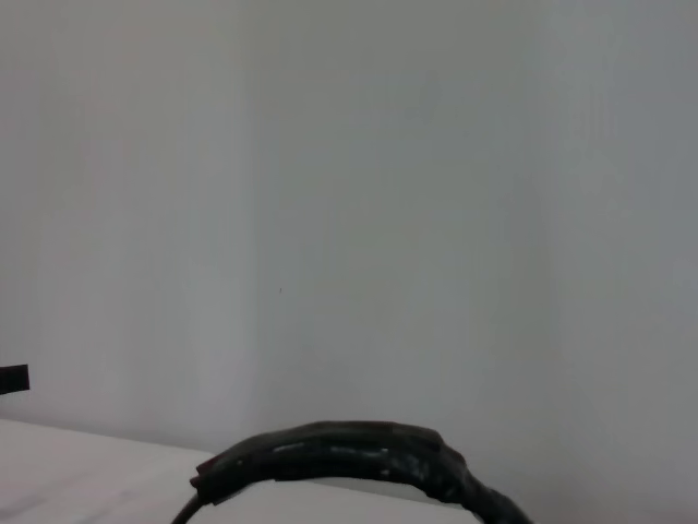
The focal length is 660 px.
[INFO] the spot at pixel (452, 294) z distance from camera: 46.3cm.
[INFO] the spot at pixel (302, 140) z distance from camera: 51.0cm.
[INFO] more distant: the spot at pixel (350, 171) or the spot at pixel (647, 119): The spot at pixel (350, 171).
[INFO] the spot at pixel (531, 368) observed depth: 44.1cm.
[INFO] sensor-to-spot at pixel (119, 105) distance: 59.0cm.
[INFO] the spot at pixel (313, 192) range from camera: 51.2cm.
